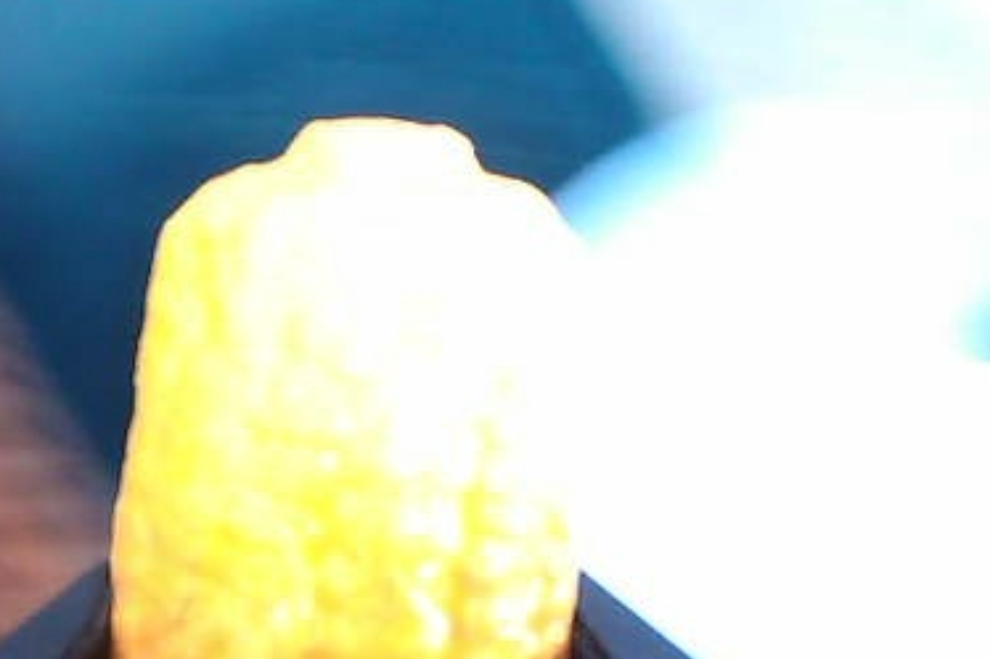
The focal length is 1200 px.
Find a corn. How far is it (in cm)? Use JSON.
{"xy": [342, 541], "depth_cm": 8.4}
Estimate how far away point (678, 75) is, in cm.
41.8
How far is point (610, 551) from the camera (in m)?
0.349
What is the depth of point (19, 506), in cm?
22.3
